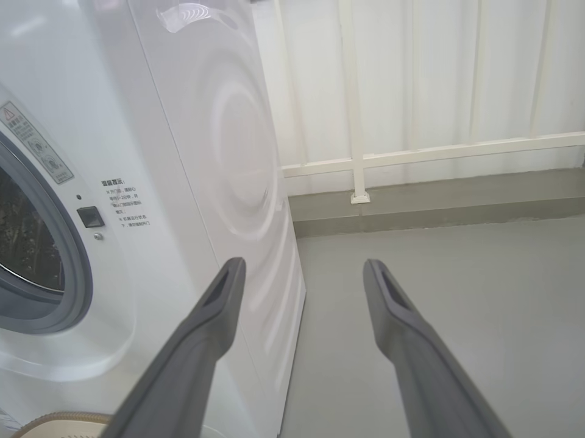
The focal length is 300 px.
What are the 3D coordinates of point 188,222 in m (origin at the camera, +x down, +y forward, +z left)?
(0.005, 0.309, 0.105)

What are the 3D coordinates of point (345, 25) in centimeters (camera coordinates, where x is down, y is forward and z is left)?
(-60.8, 98.2, -16.9)

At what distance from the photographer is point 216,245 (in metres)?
0.358

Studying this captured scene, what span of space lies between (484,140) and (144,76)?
3.964 feet

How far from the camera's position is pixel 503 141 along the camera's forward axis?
108.8 centimetres

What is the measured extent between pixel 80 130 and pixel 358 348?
0.647 meters

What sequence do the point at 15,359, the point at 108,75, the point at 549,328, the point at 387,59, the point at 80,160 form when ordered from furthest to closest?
the point at 387,59, the point at 549,328, the point at 15,359, the point at 80,160, the point at 108,75

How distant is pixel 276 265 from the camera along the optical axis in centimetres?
59.6

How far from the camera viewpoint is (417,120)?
1.103m

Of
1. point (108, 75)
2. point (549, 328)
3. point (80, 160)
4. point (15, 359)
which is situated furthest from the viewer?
point (549, 328)

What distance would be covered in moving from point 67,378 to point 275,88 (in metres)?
1.035

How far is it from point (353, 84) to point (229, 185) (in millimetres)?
826

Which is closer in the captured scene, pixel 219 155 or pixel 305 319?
pixel 219 155

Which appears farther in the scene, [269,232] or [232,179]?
[269,232]

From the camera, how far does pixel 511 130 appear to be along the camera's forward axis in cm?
108.8

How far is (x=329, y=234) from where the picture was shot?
1182mm

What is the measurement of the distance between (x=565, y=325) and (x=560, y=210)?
0.561 m

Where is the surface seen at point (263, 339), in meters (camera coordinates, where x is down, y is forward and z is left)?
(0.200, 0.483, 0.047)

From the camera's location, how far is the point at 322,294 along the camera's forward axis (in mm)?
866

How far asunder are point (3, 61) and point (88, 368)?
40.5cm

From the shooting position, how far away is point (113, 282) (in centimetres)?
34.8

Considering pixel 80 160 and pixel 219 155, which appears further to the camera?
pixel 219 155

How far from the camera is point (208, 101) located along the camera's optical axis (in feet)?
1.229
